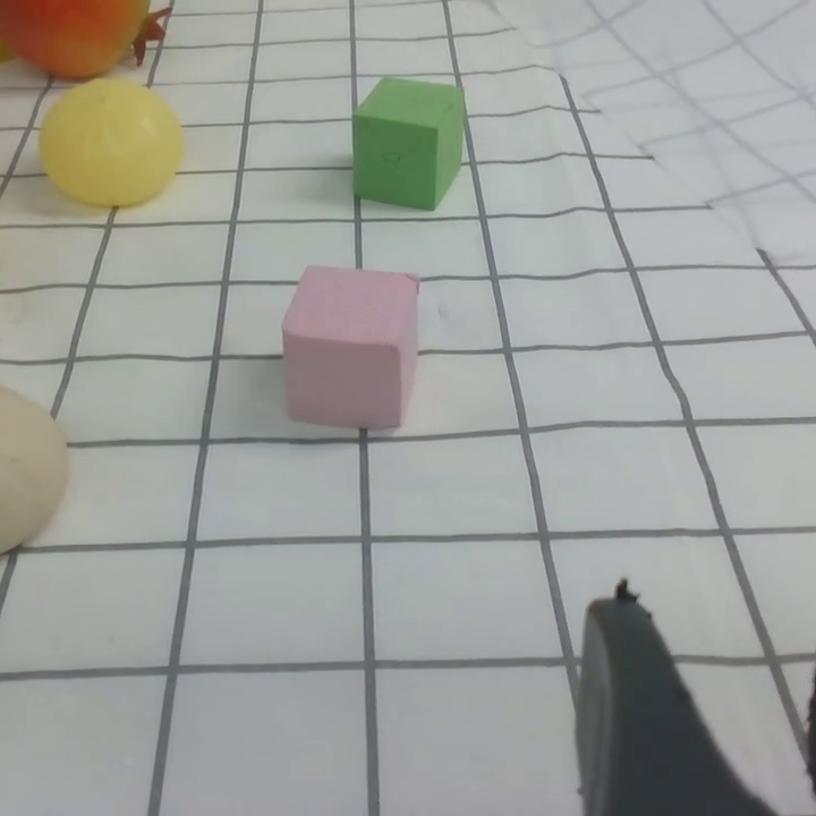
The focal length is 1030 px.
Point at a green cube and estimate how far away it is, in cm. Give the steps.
Pixel: (410, 111)
Endpoints: (399, 205), (414, 80)
Apparent span = sqrt((414 - 399)**2 + (205 - 80)**2) = 126 px
Physical span ~ 4.7 cm
Depth = focal length * physical span / apparent span = 1030 * 4.7 / 126 = 38.4 cm
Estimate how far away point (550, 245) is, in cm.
37.0
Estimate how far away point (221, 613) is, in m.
0.260
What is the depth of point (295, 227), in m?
0.388
